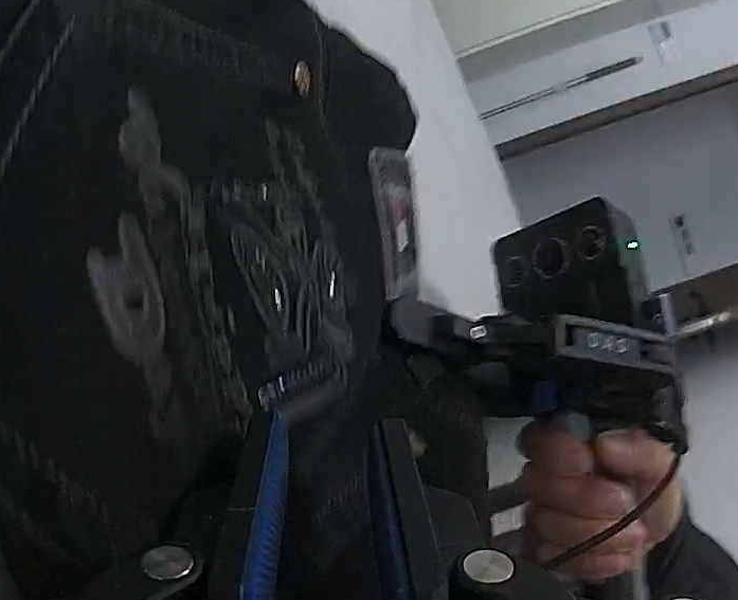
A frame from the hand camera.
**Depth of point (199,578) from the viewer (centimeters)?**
~7.5 cm

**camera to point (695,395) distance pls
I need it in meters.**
~2.443 m

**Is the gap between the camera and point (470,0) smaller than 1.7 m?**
nope

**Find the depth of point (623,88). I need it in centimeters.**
~262.0 cm

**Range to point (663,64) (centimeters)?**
~254.4 cm

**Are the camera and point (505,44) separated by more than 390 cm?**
nope

